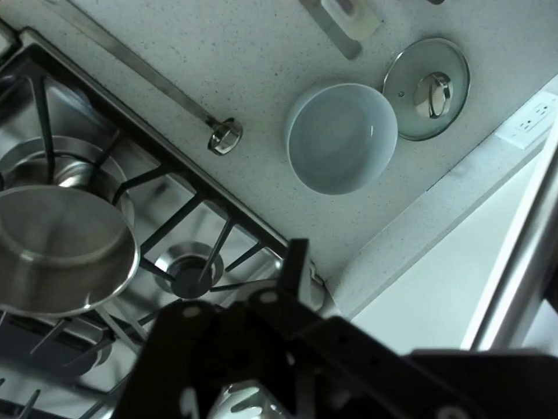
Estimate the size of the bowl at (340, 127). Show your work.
Real span ≈ 17.0 cm
Edge pixels: (341, 83), (341, 194)
Apparent span = 194 - 83 = 111 px
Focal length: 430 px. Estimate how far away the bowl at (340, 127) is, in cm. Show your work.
Depth = focal length * real span / apparent span = 430 * 17.0 / 111 = 65.9 cm
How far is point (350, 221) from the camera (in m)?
0.791
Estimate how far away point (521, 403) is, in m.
0.082
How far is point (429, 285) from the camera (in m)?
0.718
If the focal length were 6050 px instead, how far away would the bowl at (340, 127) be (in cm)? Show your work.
Depth = focal length * real span / apparent span = 6050 * 17.0 / 111 = 926.6 cm
